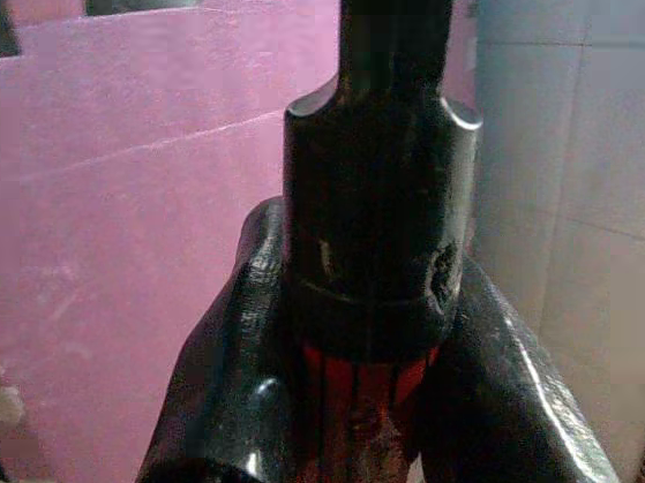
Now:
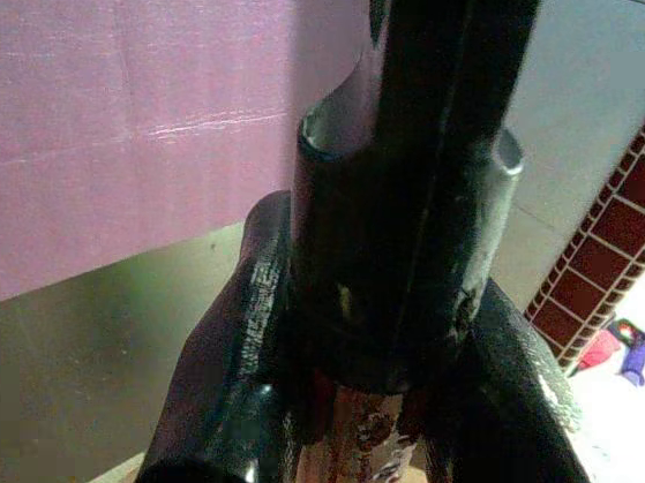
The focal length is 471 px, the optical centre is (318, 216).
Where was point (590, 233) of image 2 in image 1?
out of view
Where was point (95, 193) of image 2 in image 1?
hidden
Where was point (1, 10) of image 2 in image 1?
hidden
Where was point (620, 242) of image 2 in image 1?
out of view
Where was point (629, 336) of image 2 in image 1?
out of view
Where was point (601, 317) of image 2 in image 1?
out of view
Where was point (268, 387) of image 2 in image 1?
on the gripper
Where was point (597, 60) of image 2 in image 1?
out of view
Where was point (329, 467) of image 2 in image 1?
on the gripper
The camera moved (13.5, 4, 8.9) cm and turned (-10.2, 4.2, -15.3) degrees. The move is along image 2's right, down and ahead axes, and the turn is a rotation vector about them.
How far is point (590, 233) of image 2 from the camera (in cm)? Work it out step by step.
Match in image 1: out of view, so can't triangulate
Depth: about 47.4 cm
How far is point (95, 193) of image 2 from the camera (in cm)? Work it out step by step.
Match in image 1: hidden, so can't triangulate
Depth: about 39.7 cm
